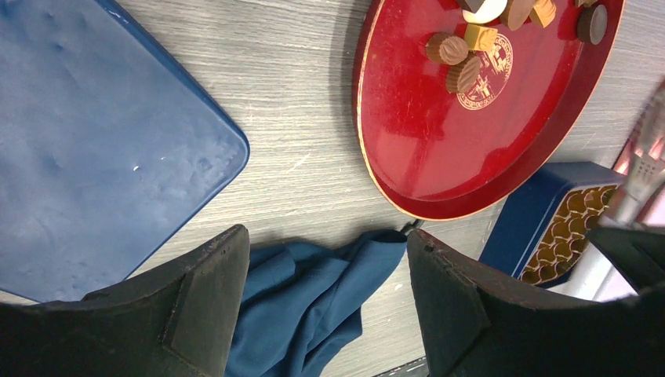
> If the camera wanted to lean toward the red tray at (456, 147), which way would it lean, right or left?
Right.
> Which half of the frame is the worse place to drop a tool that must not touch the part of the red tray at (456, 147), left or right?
Right.
